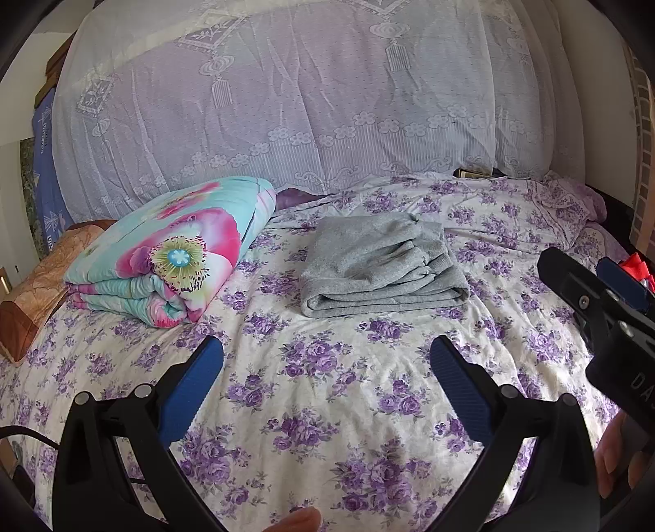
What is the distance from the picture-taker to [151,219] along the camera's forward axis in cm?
44.2

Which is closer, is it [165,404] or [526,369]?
[165,404]

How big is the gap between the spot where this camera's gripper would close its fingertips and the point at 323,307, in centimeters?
22.7

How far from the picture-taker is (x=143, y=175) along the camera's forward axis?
597mm

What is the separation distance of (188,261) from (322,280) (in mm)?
196

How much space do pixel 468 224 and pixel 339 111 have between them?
0.398 m

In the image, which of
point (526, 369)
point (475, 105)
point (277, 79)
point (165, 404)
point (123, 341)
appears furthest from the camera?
point (277, 79)

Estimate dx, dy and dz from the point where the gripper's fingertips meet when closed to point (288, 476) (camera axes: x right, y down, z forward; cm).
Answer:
(-3.2, 14.8, 3.3)

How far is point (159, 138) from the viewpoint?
540 millimetres

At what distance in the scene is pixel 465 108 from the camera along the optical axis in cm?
44.3

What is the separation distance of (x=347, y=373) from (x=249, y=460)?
0.466ft

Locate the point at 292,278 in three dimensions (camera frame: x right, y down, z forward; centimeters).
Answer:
(-5.6, 1.8, 43.0)

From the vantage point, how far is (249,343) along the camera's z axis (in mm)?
305

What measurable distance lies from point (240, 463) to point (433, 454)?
0.577 feet

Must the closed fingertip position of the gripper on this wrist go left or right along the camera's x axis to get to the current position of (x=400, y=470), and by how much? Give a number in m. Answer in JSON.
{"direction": "right", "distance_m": 0.066}

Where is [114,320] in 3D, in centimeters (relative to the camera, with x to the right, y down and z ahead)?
(-38.1, 9.5, 33.1)

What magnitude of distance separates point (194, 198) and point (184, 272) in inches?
10.22

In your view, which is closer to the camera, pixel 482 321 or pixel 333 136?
pixel 482 321

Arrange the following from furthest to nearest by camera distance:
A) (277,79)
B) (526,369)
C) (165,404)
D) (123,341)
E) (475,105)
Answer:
1. (277,79)
2. (475,105)
3. (123,341)
4. (526,369)
5. (165,404)

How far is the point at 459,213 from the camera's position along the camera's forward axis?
485 millimetres

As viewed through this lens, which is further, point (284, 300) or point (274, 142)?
point (274, 142)

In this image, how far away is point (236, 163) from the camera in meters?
0.606

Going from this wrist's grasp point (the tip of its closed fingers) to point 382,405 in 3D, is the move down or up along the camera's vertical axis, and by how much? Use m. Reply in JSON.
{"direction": "down", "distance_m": 0.102}

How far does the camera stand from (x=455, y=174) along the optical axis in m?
0.553

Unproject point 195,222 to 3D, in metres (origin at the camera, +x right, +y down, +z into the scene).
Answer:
(-0.222, -0.078, 0.386)

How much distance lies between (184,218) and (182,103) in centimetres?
39.0

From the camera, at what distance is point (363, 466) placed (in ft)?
0.555
